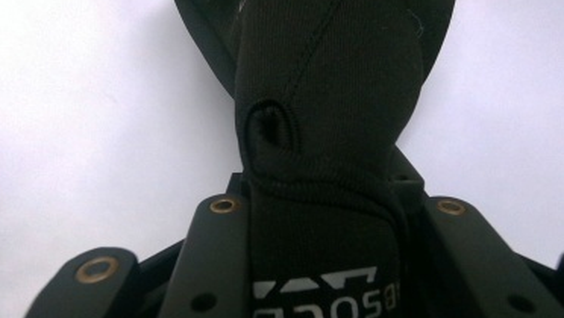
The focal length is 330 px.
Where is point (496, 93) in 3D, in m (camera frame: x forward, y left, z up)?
(0.151, -0.102, 0.031)

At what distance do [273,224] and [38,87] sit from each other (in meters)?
0.141

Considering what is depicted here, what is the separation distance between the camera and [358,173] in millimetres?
73

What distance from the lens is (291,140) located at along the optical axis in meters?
0.075

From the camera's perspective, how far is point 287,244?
68mm

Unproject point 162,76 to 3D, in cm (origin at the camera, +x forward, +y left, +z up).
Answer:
(15.3, 5.4, 3.8)

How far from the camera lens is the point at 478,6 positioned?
0.538ft

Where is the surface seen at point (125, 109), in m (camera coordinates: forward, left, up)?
(0.148, 0.069, 0.022)

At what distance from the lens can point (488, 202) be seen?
0.452 ft

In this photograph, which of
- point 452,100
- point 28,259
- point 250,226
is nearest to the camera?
point 250,226

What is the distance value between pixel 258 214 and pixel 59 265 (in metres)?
0.102

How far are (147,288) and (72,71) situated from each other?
126 millimetres

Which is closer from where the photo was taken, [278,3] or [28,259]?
[278,3]

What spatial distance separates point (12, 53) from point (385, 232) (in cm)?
17.9

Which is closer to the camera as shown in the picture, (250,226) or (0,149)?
(250,226)

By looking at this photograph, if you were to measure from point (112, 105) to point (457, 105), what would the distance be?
15.6 cm

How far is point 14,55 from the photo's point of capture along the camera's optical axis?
0.155 m

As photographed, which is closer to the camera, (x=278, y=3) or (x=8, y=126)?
(x=278, y=3)

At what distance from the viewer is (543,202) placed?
5.42 inches

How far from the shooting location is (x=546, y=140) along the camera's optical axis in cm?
14.5

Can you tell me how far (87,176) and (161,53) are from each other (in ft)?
0.210

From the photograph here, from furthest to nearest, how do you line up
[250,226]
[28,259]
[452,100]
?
[452,100] > [28,259] > [250,226]

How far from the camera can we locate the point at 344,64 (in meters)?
0.077
